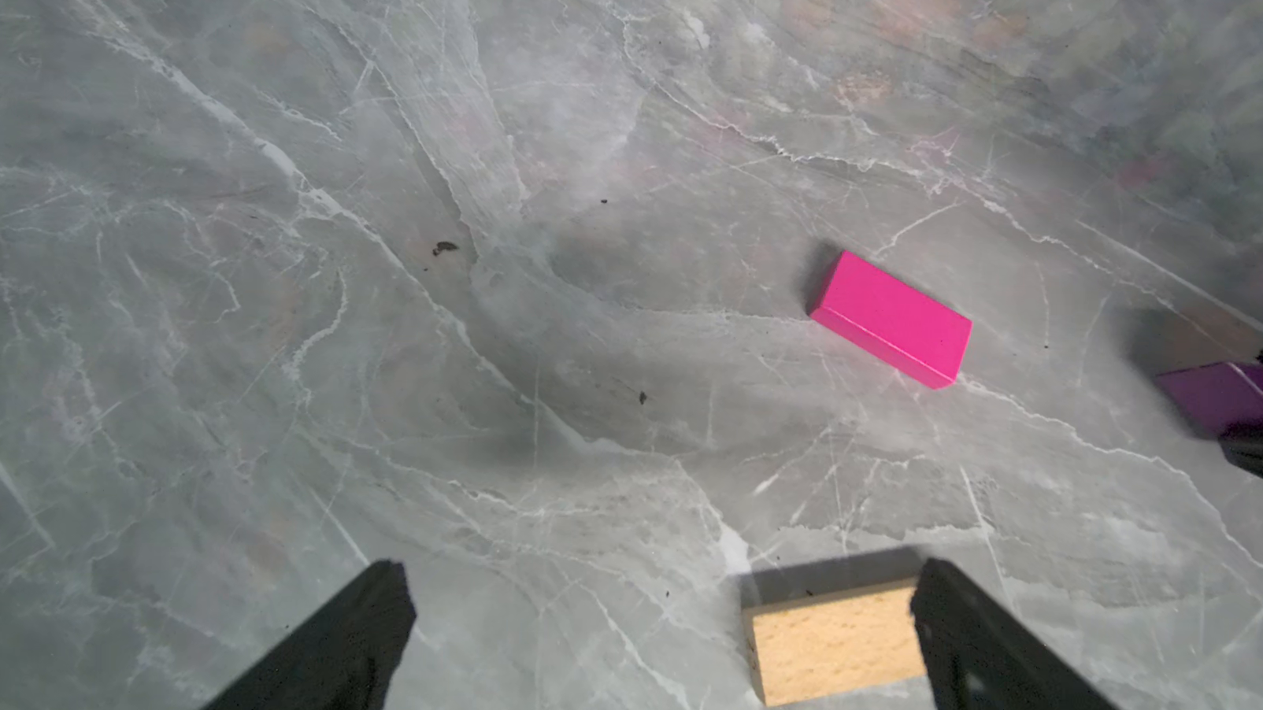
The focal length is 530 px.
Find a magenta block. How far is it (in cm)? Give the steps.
Position in the image: (908, 329)
Edges: (826, 283), (961, 360)
Size in the image = sqrt((961 - 826)**2 + (360 - 283)**2) = 155 px
Actual size ~ 6.2 cm
Depth = focal length * actual size / size in the image = 530 * 6.2 / 155 = 21.2 cm
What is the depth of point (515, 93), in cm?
25.7
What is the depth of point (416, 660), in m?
0.176
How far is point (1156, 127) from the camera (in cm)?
29.7
